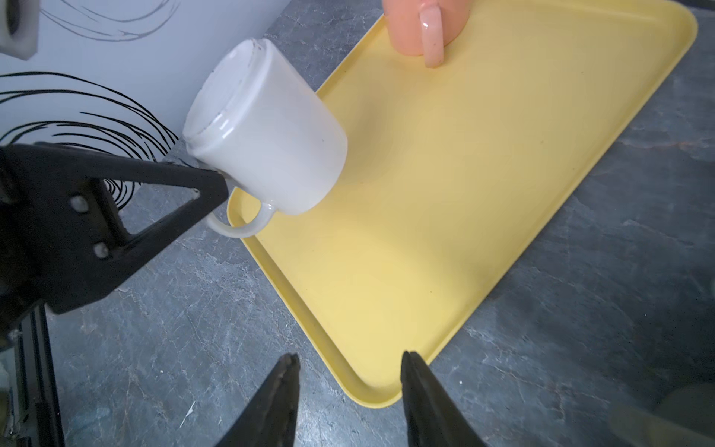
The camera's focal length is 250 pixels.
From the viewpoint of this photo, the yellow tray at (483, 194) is 8 inches away.
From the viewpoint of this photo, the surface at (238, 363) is 10 inches away.
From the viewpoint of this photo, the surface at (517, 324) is 7 inches away.
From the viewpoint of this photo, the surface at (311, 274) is 10 inches away.
